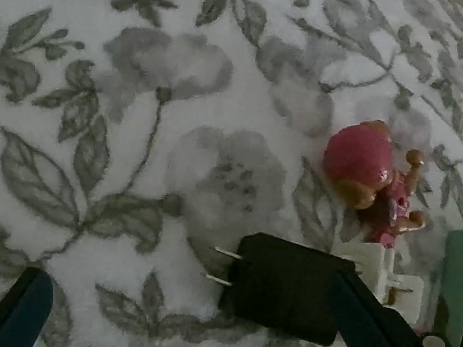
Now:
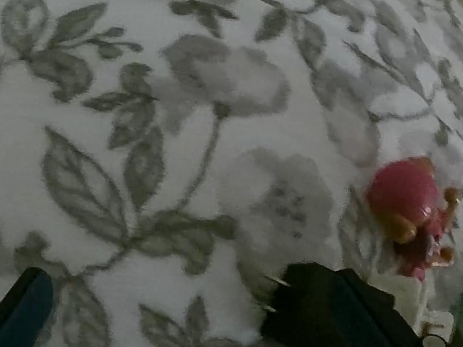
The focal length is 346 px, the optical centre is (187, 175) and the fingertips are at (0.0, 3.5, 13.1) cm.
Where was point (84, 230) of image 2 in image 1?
[40, 218]
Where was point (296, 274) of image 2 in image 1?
[247, 246]
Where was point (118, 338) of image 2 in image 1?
[79, 318]
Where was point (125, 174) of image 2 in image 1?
[74, 164]
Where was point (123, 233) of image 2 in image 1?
[76, 218]
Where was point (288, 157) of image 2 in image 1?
[233, 133]
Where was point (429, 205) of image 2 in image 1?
[386, 168]
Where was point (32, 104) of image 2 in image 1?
out of view
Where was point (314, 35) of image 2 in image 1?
[255, 13]
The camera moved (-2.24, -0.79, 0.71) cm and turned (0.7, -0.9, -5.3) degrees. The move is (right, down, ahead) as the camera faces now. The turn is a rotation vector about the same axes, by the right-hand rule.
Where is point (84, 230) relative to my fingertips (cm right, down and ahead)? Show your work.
Same point in image 1: (40, 218)
Lens distortion: too large to triangulate
Depth ≈ 13.8 cm
Right of the camera ≈ -4.3 cm
Down from the camera ≈ 2.3 cm
From the fingertips = (right, down, depth) - fingertips = (-4.3, 2.3, 13.8) - (0.0, 3.5, 13.1) = (-4.3, -1.2, 0.7) cm
If I closed now, would that point be between the fingertips? maybe
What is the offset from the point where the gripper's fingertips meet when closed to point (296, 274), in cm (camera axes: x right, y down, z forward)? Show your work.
Same point in image 1: (247, 246)
Lens distortion: too large to triangulate
Depth ≈ 14.4 cm
Right of the camera ≈ 4.8 cm
Down from the camera ≈ 4.4 cm
From the fingertips = (right, down, depth) - fingertips = (4.8, 4.4, 14.4) - (0.0, 3.5, 13.1) = (4.8, 0.9, 1.3) cm
If I closed now, would that point be between the fingertips? maybe
